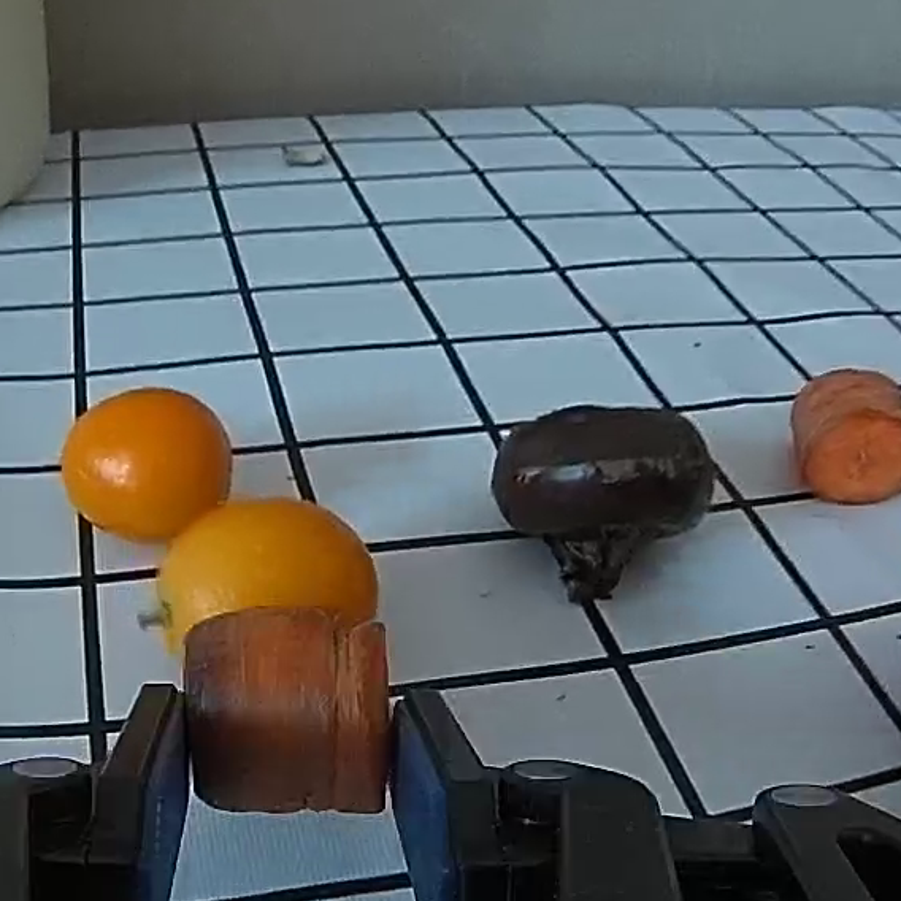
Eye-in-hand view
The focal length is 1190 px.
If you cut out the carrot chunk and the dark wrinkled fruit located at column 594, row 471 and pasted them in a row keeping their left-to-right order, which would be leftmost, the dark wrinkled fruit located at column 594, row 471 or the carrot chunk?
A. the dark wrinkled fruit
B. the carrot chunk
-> B
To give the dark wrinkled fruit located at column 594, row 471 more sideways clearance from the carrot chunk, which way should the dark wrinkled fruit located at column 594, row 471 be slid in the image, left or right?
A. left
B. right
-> B
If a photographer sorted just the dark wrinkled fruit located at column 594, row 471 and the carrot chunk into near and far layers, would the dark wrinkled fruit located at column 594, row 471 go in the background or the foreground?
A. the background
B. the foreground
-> A
